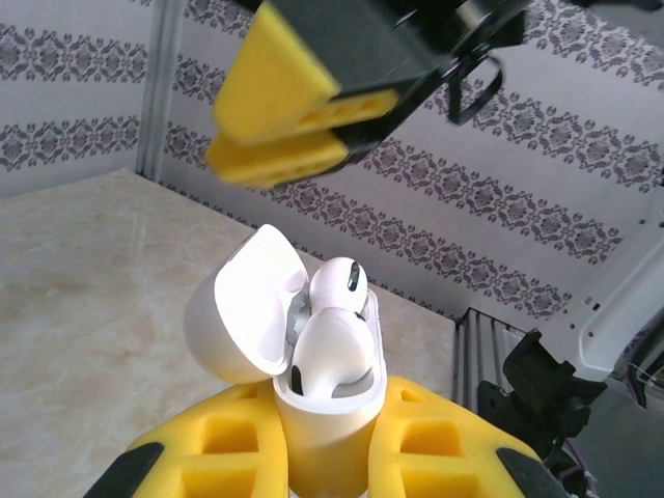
Operator: Find the depth of the spot at (523,58). (in meters)
Robot: 0.607 metres
Operator: How far off is the spot at (627,40) from the spot at (495,293) (meters)?
Robot: 0.427 metres
Operator: Ranking the spot at (495,293) and the spot at (142,310) by distance from the camera, which comes out farther?
Robot: the spot at (495,293)
